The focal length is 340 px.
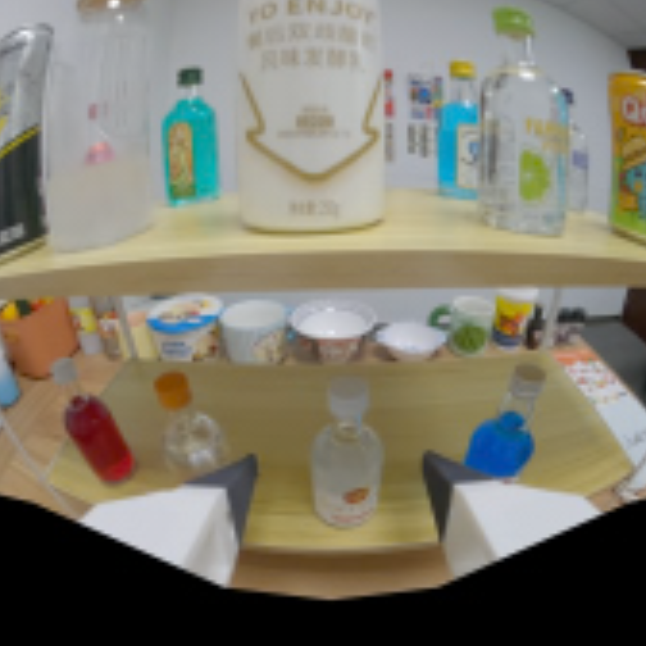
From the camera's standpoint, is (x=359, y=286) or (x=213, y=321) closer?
(x=359, y=286)

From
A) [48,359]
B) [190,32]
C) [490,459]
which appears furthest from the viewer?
[190,32]

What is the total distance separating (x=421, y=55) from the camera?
1.38m

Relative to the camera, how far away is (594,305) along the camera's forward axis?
6.725ft

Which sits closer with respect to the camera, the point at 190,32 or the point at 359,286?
the point at 359,286

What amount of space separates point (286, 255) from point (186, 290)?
31 mm

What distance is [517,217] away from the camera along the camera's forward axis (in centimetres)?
10.1

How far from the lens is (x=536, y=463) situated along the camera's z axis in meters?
0.20

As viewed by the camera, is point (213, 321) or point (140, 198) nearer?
point (140, 198)

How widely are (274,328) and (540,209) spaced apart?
491 millimetres

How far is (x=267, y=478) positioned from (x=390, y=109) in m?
1.90

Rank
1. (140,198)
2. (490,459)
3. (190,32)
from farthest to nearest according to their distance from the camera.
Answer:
(190,32)
(490,459)
(140,198)

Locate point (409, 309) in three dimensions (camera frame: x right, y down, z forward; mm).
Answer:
(558, -82, 2122)

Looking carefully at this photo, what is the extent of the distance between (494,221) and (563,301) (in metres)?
2.60

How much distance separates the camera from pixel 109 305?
58.4 centimetres

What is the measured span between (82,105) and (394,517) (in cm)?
26.0

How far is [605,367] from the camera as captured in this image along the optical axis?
0.51 meters

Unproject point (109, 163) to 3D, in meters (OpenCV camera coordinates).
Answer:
(-0.081, -0.058, 0.097)

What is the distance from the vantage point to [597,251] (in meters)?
0.09

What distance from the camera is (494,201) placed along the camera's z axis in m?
0.11

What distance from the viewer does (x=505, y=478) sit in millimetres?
154

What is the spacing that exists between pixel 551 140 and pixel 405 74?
193.0 cm

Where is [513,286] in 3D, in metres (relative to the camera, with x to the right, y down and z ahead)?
(0.055, -0.010, 0.087)
